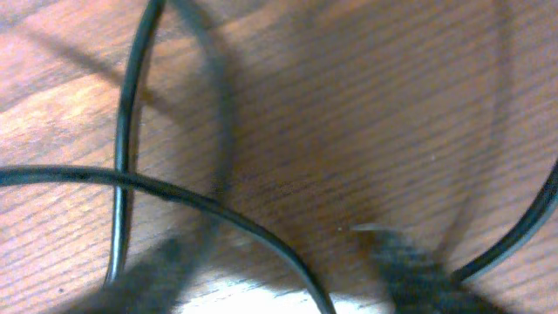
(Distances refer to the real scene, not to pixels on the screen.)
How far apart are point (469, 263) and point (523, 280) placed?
0.018 m

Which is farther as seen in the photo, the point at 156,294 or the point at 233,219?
the point at 233,219

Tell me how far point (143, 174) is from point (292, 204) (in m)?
0.055

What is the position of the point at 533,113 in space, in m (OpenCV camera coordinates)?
(0.084, -0.014, 0.092)

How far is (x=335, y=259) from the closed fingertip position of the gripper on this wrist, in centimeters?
2.1

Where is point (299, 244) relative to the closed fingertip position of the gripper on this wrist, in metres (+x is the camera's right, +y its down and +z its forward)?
(0.008, -0.003, 0.005)

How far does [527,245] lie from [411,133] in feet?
0.176

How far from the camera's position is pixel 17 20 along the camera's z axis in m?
0.104

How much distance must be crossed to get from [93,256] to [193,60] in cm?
8.3

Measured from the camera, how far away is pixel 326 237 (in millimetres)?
99

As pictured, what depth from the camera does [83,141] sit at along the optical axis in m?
0.104

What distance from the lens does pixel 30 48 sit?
4.10 inches

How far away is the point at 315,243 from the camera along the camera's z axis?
0.099 metres

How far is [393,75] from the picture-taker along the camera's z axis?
94mm

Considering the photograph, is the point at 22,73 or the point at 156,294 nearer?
the point at 156,294

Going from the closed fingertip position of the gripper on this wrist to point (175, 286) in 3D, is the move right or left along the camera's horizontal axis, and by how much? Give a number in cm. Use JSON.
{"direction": "left", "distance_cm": 3.2}

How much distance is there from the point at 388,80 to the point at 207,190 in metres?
0.073

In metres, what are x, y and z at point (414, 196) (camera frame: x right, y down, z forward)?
(0.047, 0.014, 0.096)

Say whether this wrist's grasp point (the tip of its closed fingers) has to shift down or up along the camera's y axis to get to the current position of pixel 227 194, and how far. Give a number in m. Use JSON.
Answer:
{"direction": "up", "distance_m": 0.021}

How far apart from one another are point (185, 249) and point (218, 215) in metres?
0.018

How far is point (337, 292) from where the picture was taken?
3.92 inches

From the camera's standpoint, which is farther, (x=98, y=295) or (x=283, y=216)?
(x=283, y=216)

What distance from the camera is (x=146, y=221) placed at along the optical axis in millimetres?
104

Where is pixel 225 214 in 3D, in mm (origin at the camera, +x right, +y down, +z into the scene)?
(-18, 21, 101)

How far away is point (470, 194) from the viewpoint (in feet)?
0.310
